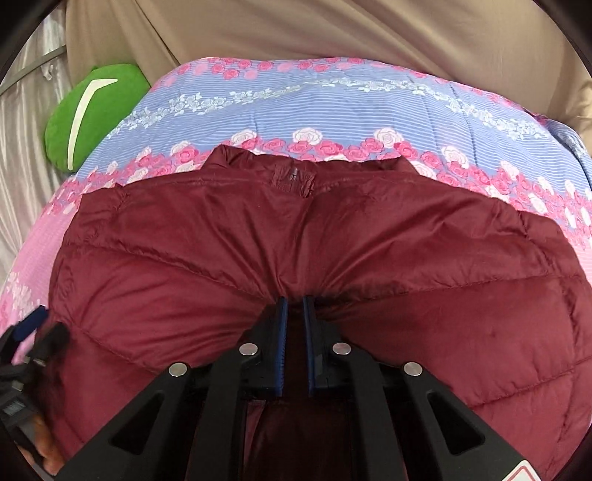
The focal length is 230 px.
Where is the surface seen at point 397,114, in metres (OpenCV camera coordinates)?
(0.142, -0.191, 0.263)

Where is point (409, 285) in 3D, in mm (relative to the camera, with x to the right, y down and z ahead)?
(63, 20, 119)

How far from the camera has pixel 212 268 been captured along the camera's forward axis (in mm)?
132

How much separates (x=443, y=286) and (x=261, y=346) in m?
0.11

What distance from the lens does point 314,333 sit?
0.09 meters

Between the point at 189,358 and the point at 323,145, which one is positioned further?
the point at 323,145

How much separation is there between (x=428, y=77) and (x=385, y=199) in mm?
419

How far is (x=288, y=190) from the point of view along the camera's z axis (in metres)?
0.17

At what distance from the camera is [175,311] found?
0.12m

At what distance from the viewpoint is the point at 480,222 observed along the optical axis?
13.6 centimetres

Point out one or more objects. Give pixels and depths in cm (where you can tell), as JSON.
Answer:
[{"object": "beige curtain", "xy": [333, 33]}, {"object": "floral quilt", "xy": [333, 107], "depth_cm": 28.6}, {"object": "green cushion", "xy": [92, 110]}]

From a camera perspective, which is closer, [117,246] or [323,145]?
[117,246]

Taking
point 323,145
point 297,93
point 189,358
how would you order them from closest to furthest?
point 189,358, point 323,145, point 297,93

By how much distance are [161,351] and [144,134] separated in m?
0.44

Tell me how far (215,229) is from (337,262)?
0.08 meters

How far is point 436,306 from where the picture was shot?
0.11m

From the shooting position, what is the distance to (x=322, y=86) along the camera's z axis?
30.7cm

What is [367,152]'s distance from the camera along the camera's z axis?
9.86 inches
